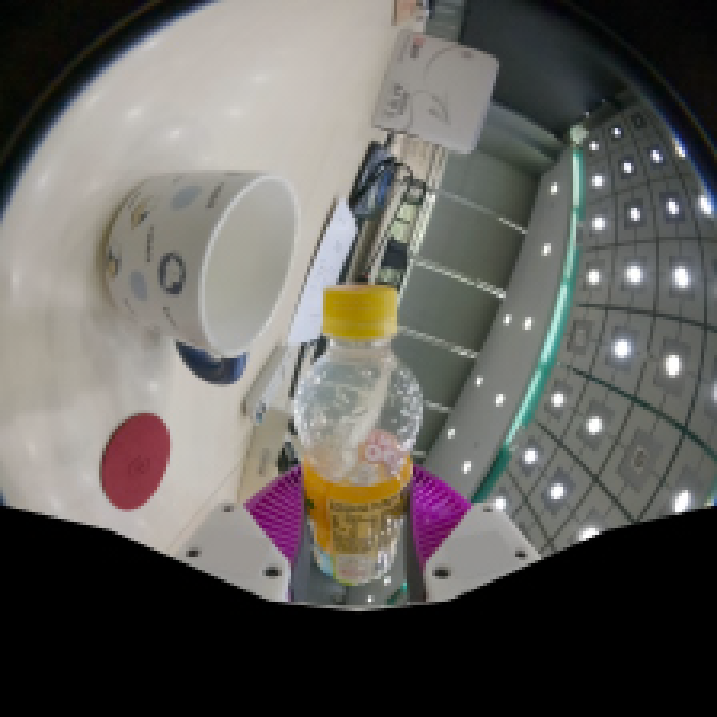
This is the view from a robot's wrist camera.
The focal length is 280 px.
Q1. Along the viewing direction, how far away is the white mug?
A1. 0.082m

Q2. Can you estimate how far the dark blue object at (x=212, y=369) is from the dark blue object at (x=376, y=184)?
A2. 0.593m

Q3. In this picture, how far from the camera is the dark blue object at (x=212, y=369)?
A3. 0.170m

